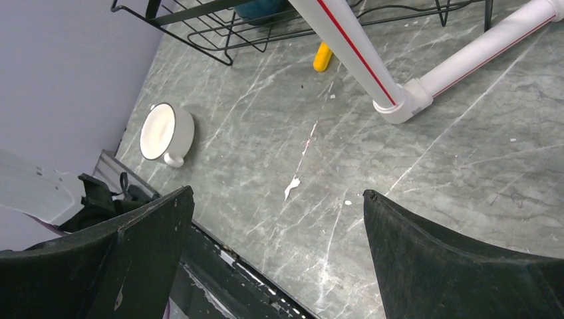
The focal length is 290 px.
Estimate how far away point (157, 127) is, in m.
0.538
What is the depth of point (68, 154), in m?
0.672
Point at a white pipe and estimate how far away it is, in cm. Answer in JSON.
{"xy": [504, 33], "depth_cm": 26.6}
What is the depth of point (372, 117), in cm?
34.8
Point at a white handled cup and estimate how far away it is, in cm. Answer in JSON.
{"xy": [167, 129], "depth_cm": 51.3}
